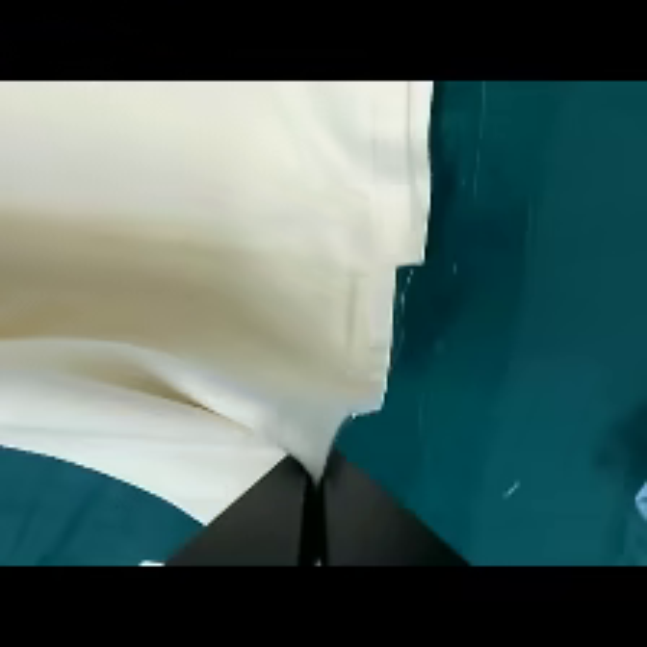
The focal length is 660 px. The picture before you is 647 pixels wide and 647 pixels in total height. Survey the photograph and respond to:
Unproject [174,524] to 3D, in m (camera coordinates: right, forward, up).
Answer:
(-0.055, 0.346, -0.086)

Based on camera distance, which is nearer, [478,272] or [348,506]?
[348,506]

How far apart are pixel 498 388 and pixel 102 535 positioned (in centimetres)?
21.9

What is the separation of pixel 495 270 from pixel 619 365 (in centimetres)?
6.7

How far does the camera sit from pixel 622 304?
0.266 meters

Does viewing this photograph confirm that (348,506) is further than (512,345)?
No

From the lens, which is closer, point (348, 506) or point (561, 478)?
point (348, 506)

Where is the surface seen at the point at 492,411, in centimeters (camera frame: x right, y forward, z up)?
(9.3, 29.0, -2.3)

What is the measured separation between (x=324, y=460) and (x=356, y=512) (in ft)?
0.097

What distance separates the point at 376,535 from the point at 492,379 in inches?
7.38

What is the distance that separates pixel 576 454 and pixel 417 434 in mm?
70

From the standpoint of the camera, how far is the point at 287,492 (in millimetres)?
134

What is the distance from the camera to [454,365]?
0.930ft

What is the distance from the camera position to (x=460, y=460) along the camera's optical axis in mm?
301

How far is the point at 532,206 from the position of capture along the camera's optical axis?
0.256 m

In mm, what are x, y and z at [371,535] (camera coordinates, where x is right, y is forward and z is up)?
(15, 114, -30)

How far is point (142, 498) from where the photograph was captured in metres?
0.341

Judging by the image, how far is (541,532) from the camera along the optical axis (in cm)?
31.1

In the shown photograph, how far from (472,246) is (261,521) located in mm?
181

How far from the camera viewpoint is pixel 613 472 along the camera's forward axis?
0.967ft

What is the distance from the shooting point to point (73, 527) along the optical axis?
35.7 centimetres
